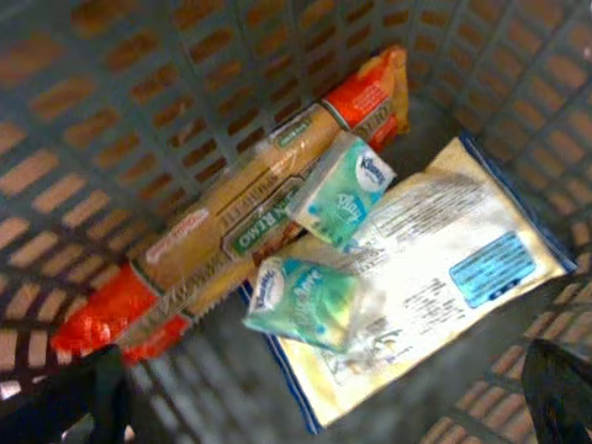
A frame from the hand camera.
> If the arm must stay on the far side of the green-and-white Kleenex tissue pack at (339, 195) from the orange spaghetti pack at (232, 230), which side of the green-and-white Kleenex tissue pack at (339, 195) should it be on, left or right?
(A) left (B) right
B
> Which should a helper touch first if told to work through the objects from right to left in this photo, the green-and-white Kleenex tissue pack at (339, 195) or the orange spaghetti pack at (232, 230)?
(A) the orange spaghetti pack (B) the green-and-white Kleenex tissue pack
B
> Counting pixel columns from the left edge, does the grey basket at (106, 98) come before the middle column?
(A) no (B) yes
B
